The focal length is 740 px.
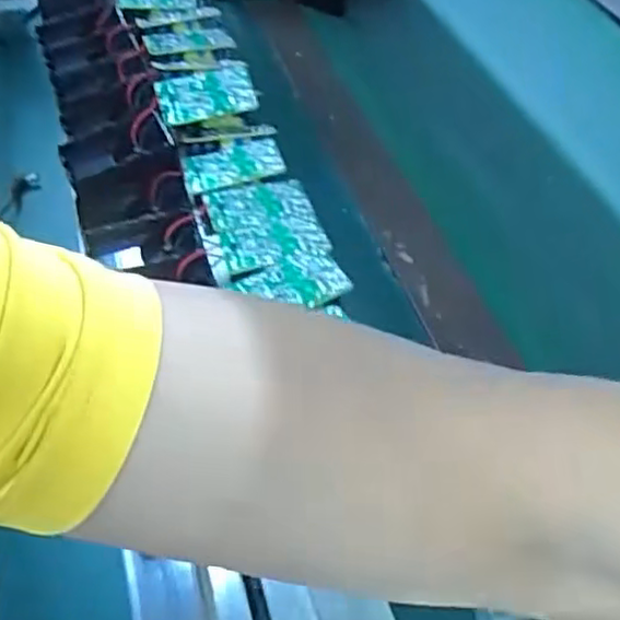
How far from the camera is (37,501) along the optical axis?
17.9 cm

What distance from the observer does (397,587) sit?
193 mm

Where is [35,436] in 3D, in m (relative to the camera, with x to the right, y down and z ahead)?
(-0.064, 0.030, 0.172)

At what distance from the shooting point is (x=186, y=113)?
1.633 ft

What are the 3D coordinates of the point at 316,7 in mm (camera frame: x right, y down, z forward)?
(7, -331, 815)

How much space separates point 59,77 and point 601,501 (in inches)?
20.61

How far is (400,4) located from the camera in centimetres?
82.2

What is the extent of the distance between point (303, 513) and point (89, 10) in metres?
0.568

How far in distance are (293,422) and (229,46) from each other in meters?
0.450

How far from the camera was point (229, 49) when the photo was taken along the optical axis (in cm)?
56.3

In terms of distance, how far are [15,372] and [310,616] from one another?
21.1cm

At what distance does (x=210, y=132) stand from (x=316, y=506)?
0.370 meters

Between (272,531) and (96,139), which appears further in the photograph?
(96,139)

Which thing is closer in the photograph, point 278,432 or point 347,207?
point 278,432

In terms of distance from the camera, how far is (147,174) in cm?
50.0

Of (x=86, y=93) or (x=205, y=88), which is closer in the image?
(x=205, y=88)

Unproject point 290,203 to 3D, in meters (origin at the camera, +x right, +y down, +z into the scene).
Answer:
(-0.012, -0.066, 0.463)

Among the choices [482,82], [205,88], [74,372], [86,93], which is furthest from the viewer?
[482,82]

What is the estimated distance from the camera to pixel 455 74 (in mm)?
770

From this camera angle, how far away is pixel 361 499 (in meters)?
0.184

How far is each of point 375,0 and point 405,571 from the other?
0.764m

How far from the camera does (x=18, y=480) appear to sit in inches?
6.94

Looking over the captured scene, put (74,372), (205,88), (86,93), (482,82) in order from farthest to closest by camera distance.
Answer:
(482,82), (86,93), (205,88), (74,372)
